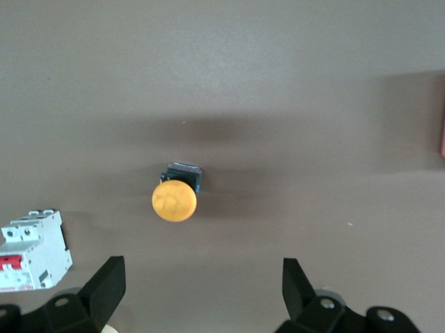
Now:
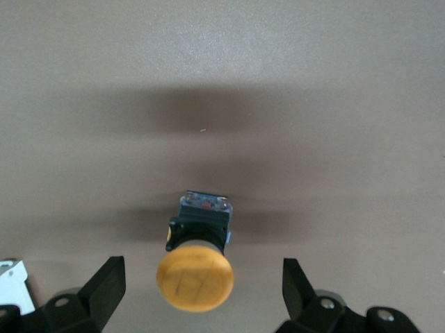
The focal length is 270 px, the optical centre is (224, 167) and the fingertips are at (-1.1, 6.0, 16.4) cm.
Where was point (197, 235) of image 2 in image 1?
[177, 179]
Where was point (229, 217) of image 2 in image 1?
[199, 175]
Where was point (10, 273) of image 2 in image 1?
[52, 217]
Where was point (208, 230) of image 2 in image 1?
[184, 179]
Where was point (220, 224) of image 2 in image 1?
[192, 178]
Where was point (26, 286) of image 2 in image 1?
[61, 229]
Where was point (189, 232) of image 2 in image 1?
[172, 179]
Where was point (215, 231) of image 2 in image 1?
[189, 181]
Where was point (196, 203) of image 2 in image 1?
[178, 168]
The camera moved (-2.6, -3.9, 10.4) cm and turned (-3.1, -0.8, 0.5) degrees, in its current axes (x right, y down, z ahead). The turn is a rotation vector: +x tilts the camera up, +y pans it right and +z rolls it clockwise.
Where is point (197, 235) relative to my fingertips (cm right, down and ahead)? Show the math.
In image 1: (177, 179)
Lens distortion: small
With the camera's turn undone = (177, 179) rotated by (3.1, 0.8, -0.5) degrees = (181, 165)
Shift in y = 165 - 235 = -70 px
Pixels from centre = 165 - 167 = -2 px
Depth = (focal length * move down - pixels from centre * move ahead) / shift = (270 * (-3.9) - (-2) * 10.4) / (-70) = (-1053 - (-20.8)) / (-70) = -1032.2 / (-70) = 14.7 cm
Right of the camera = (x - centre x) * depth / focal length = (197 - 224) * 14.7 / 270 = -1.5 cm
Down from the camera = (y - centre y) * depth / focal length = (235 - 167) * 14.7 / 270 = 3.7 cm
Offset = (right, down, depth) - fingertips = (-1.5, 3.7, 14.7) - (-1.1, 6.0, 16.4) = (-0.4, -2.3, -1.7) cm
Between the fingers? no
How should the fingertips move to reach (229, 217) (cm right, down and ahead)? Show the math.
In image 1: (199, 175)
Lens distortion: small
With the camera's turn undone = (199, 175) rotated by (3.1, 0.8, -0.5) degrees = (203, 161)
Shift in y = 161 - 217 = -56 px
Pixels from centre = 161 - 167 = -6 px
Depth = (focal length * move down - pixels from centre * move ahead) / shift = (270 * (-3.9) - (-6) * 10.4) / (-56) = (-1053 - (-62.4)) / (-56) = -990.6 / (-56) = 17.7 cm
Right of the camera = (x - centre x) * depth / focal length = (229 - 224) * 17.7 / 270 = 0.3 cm
Down from the camera = (y - centre y) * depth / focal length = (217 - 167) * 17.7 / 270 = 3.3 cm
Offset = (right, down, depth) - fingertips = (0.3, 3.3, 17.7) - (-1.1, 6.0, 16.4) = (1.4, -2.7, 1.3) cm
Between the fingers? no
